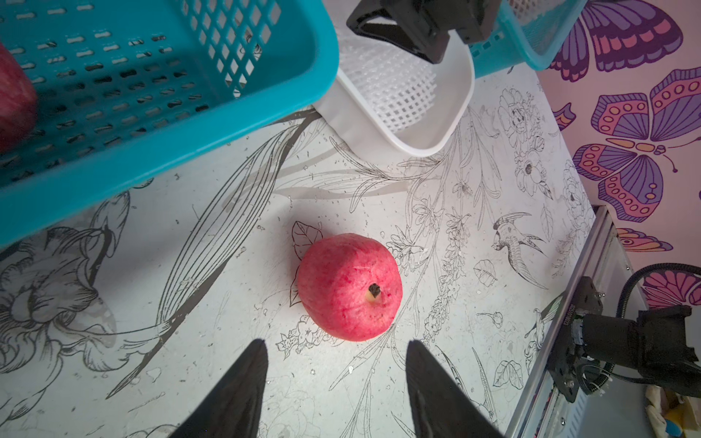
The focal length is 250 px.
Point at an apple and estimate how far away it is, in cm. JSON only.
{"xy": [349, 280], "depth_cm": 15.4}
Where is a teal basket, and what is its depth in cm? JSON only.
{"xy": [157, 78], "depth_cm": 17.7}
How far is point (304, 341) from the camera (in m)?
0.202
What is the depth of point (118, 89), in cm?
16.5
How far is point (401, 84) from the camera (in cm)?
23.6
